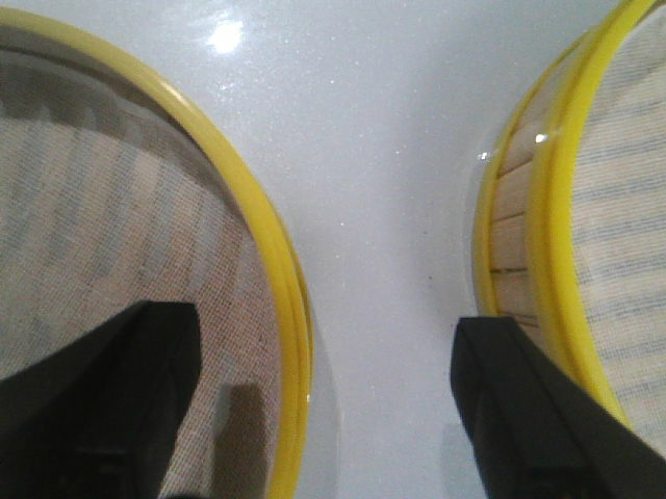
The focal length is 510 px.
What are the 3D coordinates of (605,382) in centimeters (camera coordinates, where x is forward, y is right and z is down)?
(14.1, 7.4, 4.3)

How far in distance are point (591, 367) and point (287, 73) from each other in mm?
156

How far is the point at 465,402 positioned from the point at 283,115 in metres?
0.146

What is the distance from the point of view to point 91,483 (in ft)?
0.228

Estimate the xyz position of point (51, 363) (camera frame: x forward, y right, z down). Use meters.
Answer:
(0.082, -0.045, 0.022)

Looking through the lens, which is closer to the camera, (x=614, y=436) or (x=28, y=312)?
(x=614, y=436)

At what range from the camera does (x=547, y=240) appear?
0.495 ft

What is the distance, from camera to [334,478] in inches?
7.70

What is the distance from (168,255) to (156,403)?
0.320 ft

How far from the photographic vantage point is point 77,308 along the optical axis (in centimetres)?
17.2

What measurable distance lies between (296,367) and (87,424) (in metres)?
0.060

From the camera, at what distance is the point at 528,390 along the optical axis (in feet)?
0.279

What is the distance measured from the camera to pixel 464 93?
21.9 centimetres

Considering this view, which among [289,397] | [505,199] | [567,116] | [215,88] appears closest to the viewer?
[289,397]

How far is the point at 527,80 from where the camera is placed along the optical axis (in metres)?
0.221

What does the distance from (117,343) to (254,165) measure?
0.126 metres

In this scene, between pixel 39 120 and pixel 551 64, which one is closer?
pixel 39 120

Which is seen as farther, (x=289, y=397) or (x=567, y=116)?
(x=567, y=116)

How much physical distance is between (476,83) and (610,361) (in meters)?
0.121

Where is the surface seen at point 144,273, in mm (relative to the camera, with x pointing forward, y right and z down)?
(174, -64, 16)

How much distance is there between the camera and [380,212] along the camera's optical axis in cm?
21.0

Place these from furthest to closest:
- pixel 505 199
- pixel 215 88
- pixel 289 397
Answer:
pixel 215 88, pixel 505 199, pixel 289 397

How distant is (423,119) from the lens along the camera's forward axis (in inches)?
8.51
